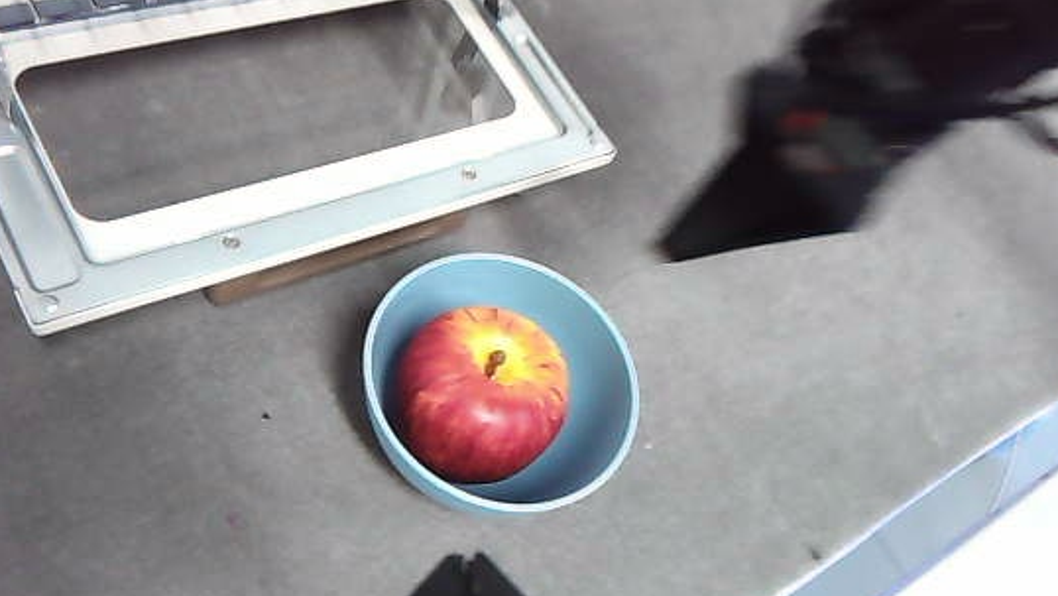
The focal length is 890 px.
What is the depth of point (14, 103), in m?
0.39
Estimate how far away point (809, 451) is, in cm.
46.8
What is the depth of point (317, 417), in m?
0.40
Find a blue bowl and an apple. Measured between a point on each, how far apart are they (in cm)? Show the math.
Blue bowl: pixel (588, 451), depth ~ 38.1 cm
Apple: pixel (482, 372), depth ~ 35.7 cm
Gap across the image ~ 5.6 cm
Depth gap = 38.1 - 35.7 = 2.4 cm
Distance = sqrt(gap across the image**2 + depth gap**2) = sqrt(5.6**2 + 2.4**2) = 6.1 cm
